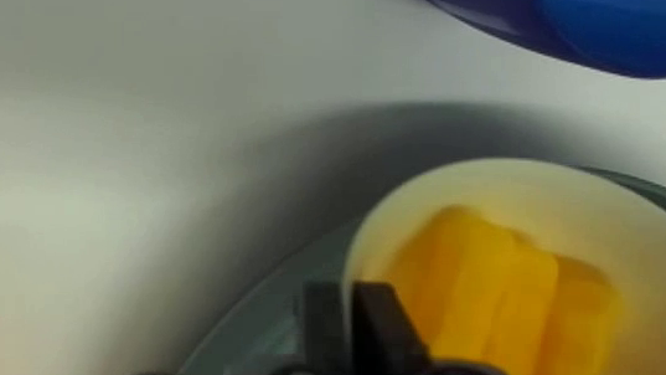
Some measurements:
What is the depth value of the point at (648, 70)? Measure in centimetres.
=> about 22.7cm
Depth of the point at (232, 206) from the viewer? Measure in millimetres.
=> about 276mm
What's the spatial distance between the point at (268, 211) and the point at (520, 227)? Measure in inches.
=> about 3.8in
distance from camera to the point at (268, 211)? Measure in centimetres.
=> about 28.0cm
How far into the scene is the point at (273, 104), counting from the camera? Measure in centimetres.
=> about 27.5cm
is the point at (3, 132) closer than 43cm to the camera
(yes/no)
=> yes
